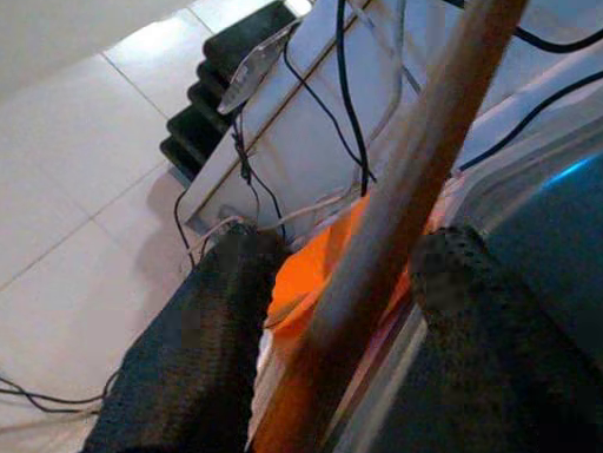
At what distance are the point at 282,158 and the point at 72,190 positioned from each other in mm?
473

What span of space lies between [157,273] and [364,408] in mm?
710

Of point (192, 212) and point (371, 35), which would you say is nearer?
point (371, 35)

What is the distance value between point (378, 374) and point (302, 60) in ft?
1.136

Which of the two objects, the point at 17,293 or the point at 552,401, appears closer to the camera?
the point at 552,401

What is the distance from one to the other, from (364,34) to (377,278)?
41.6 cm

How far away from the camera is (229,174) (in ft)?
2.534

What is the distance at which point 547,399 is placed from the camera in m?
0.063

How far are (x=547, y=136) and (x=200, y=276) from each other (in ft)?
1.323

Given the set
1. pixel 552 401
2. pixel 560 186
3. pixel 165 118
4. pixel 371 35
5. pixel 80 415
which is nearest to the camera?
pixel 552 401

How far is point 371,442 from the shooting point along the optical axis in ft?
0.948

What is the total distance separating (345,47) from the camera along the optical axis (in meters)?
0.476

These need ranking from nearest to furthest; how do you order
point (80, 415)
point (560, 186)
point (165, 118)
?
point (560, 186)
point (80, 415)
point (165, 118)

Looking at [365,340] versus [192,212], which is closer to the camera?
[365,340]

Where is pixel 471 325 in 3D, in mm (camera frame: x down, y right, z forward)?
(16, 27, 75)

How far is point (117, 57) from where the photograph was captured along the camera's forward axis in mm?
1014

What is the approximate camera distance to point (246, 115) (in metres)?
0.630

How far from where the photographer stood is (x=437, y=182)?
9.9 cm

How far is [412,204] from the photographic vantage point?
96 mm

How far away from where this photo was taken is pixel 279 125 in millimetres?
628

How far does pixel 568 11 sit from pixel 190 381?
42.1 centimetres

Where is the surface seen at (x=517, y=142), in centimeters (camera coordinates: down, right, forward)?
(-8.1, 20.9, 44.4)

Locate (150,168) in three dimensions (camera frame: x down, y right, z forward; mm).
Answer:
(-122, -314, 987)
